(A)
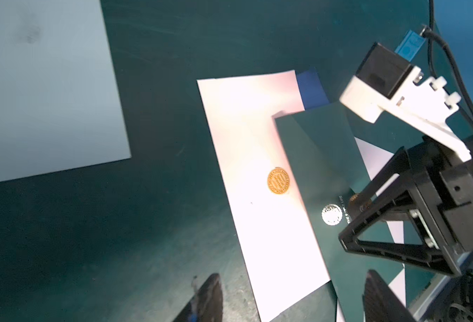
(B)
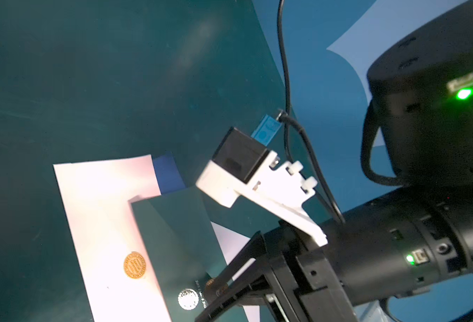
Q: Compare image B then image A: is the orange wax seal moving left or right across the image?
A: right
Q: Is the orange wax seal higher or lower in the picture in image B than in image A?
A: lower
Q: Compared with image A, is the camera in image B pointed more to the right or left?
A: right
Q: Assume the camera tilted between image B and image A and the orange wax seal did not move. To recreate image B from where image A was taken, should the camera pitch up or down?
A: up
